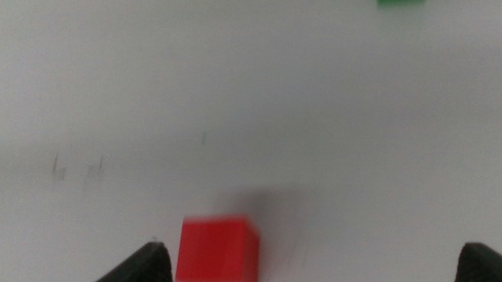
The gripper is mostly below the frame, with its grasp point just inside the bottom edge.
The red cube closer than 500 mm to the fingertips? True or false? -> true
